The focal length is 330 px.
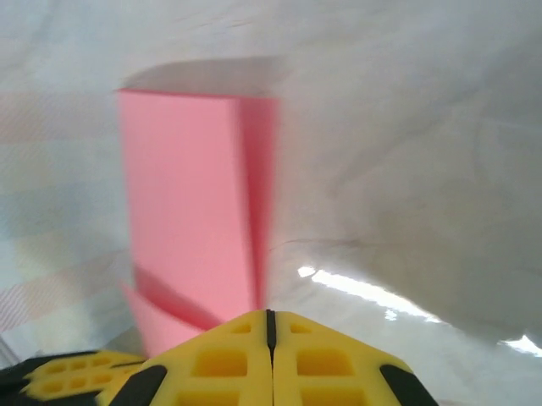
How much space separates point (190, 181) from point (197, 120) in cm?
2.7

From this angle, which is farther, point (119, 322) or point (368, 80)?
point (119, 322)

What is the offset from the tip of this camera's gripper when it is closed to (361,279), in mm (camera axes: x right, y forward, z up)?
(29, 15, 11)

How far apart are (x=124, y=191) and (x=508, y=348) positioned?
18.0cm

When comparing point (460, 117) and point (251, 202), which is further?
point (251, 202)

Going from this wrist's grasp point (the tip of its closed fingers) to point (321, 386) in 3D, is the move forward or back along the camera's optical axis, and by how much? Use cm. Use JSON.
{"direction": "back", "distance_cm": 3.6}

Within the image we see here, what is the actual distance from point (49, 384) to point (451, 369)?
196mm

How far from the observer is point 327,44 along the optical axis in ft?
0.319

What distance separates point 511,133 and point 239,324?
7.8 centimetres

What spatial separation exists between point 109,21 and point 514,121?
0.172 m

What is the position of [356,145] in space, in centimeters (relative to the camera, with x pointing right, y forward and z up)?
(2.7, 9.9, 1.8)

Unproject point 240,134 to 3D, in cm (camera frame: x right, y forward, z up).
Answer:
(-1.0, 12.5, 2.6)

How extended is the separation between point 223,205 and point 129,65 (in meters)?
0.085

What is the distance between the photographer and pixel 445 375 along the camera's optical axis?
0.322 feet

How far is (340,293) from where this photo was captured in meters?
0.114

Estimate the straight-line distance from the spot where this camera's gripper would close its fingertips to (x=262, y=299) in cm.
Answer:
4.6

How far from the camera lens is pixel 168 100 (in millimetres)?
144

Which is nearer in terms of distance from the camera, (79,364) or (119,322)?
(79,364)

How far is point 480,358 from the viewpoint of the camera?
0.091 m

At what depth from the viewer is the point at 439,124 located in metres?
0.084

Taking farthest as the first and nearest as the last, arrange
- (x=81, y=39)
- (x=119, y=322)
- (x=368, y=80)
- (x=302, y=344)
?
(x=119, y=322) → (x=81, y=39) → (x=368, y=80) → (x=302, y=344)

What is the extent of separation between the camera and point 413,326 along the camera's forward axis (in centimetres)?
10.1

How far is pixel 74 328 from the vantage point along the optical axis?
0.291 meters

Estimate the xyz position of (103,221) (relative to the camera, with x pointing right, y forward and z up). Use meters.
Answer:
(-0.103, 0.210, -0.011)

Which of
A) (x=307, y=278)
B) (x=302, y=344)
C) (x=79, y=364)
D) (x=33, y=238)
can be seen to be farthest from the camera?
(x=33, y=238)

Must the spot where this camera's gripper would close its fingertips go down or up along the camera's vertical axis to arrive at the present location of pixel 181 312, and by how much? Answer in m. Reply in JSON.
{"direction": "down", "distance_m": 0.021}

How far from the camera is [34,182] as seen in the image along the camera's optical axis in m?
0.271
